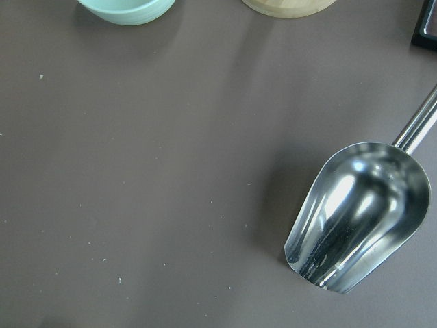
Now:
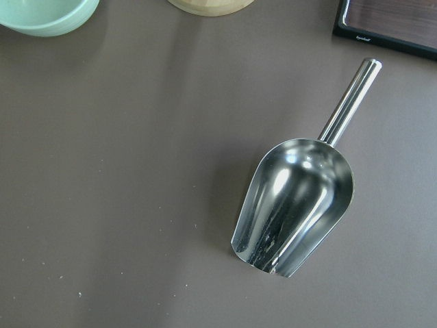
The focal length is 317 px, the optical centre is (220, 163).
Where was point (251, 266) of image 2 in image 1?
[302, 277]
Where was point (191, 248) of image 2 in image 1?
[238, 249]
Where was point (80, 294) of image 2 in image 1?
[120, 279]
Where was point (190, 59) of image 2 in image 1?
[258, 58]
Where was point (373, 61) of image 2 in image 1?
out of view
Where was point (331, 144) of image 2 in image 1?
[407, 152]
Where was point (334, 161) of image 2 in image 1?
[408, 172]
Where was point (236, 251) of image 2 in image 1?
[288, 260]
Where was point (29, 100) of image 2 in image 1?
[99, 84]
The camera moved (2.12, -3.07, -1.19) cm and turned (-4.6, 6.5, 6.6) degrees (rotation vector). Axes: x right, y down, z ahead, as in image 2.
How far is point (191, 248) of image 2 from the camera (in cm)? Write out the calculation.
Match in image 1: (238, 249)
Lens distortion: small
With the camera's turn undone = (238, 249) rotated by (4.6, -6.5, -6.6) degrees = (210, 222)
Shift in y = 222 - 248 = -26 px
Pixels from centre = 222 - 163 = 59 px
Depth = (focal length · move down - pixels from centre · move ahead) / shift = (317 · (-3.07) - 59 · (-1.19)) / (-26) = (-973.19 - (-70.21)) / (-26) = -902.98 / (-26) = 34.7 cm
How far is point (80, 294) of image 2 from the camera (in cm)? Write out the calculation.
Match in image 1: (120, 279)
Lens distortion: small
With the camera's turn undone = (120, 279) rotated by (4.6, -6.5, -6.6) degrees = (95, 268)
Shift in y = 268 - 294 = -26 px
Pixels from centre = 268 - 163 = 105 px
Depth = (focal length · move down - pixels from centre · move ahead) / shift = (317 · (-3.07) - 105 · (-1.19)) / (-26) = (-973.19 - (-124.95)) / (-26) = -848.24 / (-26) = 32.6 cm
